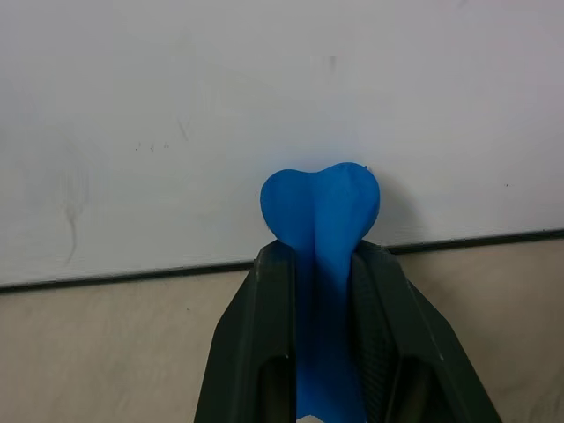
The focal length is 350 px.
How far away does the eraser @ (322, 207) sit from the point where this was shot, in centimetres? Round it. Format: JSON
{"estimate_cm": 9}
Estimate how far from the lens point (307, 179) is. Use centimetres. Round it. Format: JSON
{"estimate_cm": 10}
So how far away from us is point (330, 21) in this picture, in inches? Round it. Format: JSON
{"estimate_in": 3}
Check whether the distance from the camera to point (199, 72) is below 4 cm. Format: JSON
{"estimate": false}
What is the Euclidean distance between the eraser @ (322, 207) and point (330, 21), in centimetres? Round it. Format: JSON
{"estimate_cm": 5}
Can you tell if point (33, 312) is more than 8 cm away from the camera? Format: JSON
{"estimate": true}
